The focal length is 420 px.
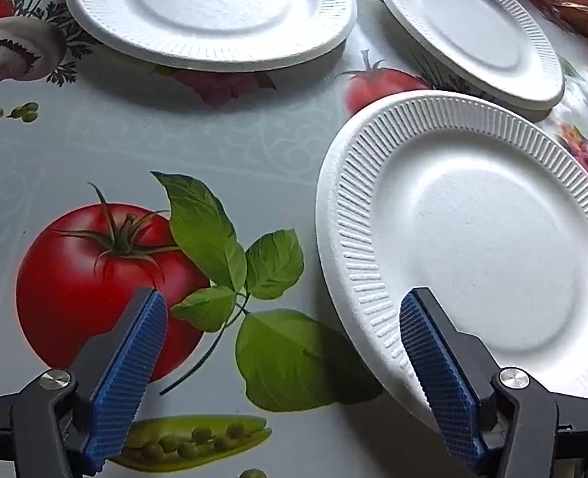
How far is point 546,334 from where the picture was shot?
6.27 inches

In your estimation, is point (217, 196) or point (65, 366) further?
point (217, 196)

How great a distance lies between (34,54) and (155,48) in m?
0.069

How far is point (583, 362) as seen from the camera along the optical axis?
0.149 metres

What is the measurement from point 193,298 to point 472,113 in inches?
6.61

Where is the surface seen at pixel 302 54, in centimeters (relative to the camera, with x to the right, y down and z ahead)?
(0.5, -9.0, 19.2)

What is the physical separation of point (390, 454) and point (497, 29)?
0.315 metres

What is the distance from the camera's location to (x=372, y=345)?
5.06 inches

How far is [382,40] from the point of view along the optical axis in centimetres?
23.7

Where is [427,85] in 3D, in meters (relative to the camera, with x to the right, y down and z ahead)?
(0.079, -0.088, 0.226)

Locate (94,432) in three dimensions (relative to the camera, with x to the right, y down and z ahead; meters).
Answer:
(-0.038, 0.039, 0.068)

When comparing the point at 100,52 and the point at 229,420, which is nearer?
the point at 229,420

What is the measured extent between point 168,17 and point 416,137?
0.146m

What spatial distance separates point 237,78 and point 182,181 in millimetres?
66

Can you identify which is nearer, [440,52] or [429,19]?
[440,52]

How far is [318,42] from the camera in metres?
0.201

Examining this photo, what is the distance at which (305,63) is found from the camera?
8.17 inches

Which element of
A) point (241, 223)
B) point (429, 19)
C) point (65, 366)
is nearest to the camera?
point (65, 366)

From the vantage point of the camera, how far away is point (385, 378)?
0.414ft

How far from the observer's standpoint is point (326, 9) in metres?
0.226

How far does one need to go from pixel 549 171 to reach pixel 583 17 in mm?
353

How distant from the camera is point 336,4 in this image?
0.227 m

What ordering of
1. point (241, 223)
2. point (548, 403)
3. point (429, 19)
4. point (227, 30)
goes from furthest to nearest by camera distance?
point (429, 19) > point (227, 30) > point (241, 223) > point (548, 403)
